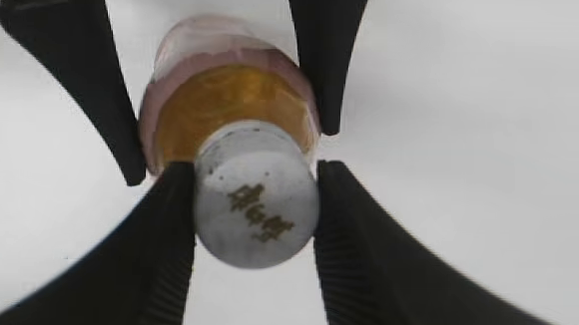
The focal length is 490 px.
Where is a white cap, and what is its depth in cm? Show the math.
Position in the image: (256, 212)
Opposite edges: (256, 121), (256, 267)
Apparent size = 267 - 121 = 146 px
Physical size ≈ 3.5 cm
Depth = focal length * physical size / apparent size = 490 * 3.5 / 146 = 11.7 cm
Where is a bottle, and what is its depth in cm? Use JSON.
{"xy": [230, 108], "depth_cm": 13.8}
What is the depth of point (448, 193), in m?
0.383
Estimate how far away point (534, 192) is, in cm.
40.1
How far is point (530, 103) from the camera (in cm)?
38.4
